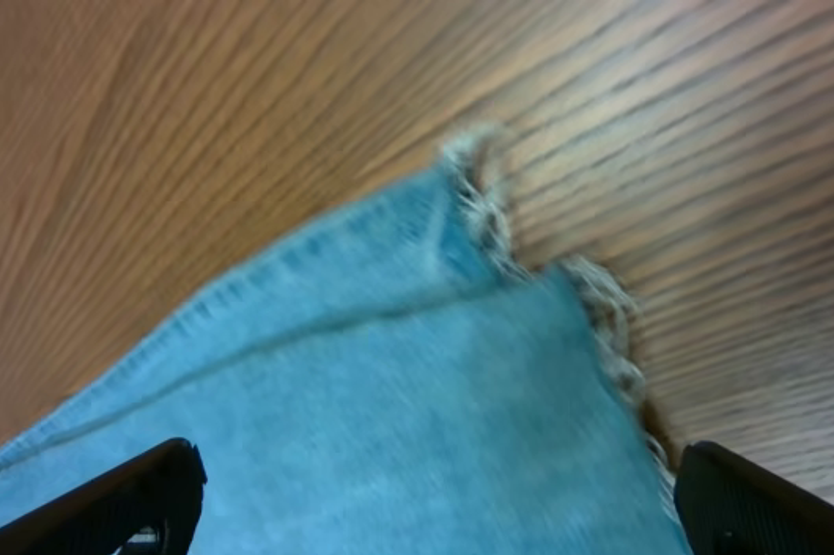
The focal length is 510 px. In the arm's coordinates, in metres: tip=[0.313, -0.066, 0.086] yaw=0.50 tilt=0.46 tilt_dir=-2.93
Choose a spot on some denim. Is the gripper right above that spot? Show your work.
Denim: pixel (375, 374)
Spot straight below the gripper: (559, 307)
Offset right in the picture ≈ -0.078 m
Offset up in the picture ≈ -0.045 m
Picture right, in the arm's axes = (cos(yaw), sin(yaw)) = (cos(0.50), sin(0.50)) = (0.878, 0.479)
Picture up, in the arm's axes = (-sin(yaw), cos(yaw)) = (-0.479, 0.878)
Move = offset right × picture right + offset up × picture up = -0.078 × (0.878, 0.479) + (-0.045) × (-0.479, 0.878) = (-0.047, -0.077) m
Goal = tip + move = (0.313, -0.066) + (-0.047, -0.077) = (0.266, -0.143) m
Length of the move = √((-0.047)² + (-0.077)²) = 0.090 m
Lined up (within 0.02 m)? 0.090 ≥ 0.02, so no
